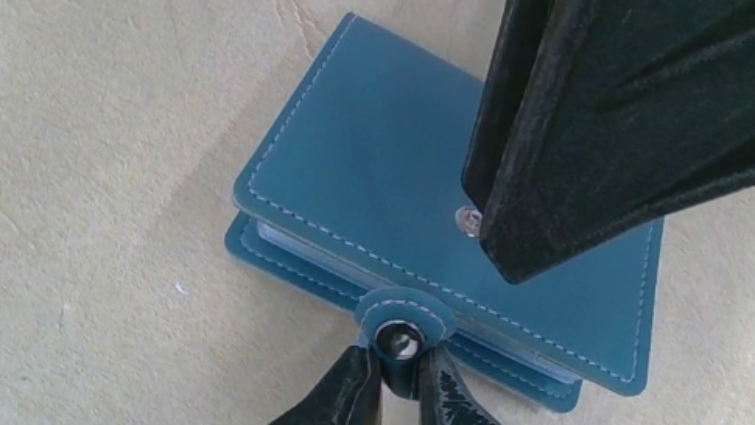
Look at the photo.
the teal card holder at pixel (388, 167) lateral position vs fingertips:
left 0.3 centimetres
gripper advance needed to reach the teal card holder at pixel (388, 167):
3.9 centimetres
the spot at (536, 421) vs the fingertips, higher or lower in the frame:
lower
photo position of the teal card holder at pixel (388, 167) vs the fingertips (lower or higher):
higher
